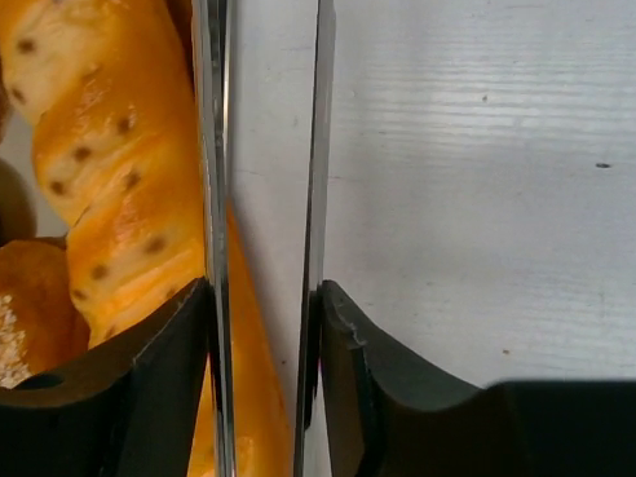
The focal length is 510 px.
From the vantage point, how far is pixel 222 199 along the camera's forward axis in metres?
0.237

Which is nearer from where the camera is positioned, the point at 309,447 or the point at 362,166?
the point at 362,166

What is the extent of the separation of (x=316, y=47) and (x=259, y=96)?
0.114 ft

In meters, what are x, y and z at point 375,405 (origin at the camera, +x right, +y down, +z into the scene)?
(0.007, 0.021, 0.064)

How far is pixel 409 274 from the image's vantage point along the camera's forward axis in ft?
0.755

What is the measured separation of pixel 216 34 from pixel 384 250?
5.07 inches

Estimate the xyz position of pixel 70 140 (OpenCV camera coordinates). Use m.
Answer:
(-0.105, -0.042, 0.208)

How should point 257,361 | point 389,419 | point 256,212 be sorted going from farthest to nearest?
point 256,212
point 257,361
point 389,419

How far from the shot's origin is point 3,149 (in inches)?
11.47

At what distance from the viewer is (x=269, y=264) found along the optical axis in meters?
0.251

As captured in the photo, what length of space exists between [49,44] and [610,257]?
24.4cm

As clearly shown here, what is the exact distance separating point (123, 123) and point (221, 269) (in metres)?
0.075

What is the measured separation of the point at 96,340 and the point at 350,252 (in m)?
0.123

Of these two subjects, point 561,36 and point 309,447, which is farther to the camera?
point 309,447

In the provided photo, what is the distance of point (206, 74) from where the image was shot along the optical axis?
23.9cm

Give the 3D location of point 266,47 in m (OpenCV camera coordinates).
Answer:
(-0.024, -0.089, 0.232)

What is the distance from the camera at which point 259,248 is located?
0.251 m

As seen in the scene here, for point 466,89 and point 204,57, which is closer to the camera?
point 466,89

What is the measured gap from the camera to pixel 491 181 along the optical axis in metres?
0.213

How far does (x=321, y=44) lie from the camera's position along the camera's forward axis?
0.225 meters

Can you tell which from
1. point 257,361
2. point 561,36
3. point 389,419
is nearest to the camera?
point 389,419

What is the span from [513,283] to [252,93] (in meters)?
0.145

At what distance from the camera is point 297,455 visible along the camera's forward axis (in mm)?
257
